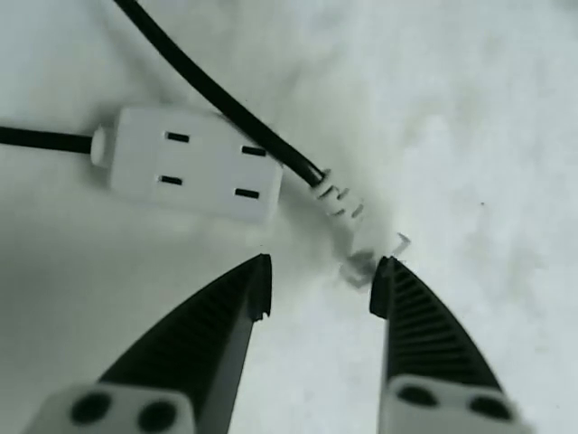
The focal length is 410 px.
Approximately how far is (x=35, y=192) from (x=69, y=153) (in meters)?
0.016

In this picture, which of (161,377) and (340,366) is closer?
(161,377)

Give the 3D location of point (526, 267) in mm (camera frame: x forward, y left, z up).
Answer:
(149, -84, -18)

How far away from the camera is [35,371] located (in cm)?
13.3

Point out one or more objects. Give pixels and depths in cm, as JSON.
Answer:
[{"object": "small white two-prong plug", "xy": [344, 202], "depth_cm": 14.0}, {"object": "white outlet socket", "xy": [191, 171], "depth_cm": 13.1}]

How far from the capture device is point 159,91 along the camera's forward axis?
13.1cm

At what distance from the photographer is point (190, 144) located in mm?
130

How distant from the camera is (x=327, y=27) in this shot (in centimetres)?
13.5

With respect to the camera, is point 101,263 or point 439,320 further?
point 101,263

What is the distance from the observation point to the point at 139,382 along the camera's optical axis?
0.083 meters

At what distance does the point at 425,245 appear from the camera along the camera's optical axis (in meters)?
0.144

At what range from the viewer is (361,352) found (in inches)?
5.70

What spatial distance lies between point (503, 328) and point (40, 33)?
18.6 centimetres

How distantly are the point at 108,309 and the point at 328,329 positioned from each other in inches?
2.91

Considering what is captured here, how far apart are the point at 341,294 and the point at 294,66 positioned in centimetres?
7.9

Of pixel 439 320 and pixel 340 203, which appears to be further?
pixel 340 203

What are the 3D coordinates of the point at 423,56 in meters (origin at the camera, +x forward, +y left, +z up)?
(0.139, -0.043, 0.055)

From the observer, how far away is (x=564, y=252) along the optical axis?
5.92 inches
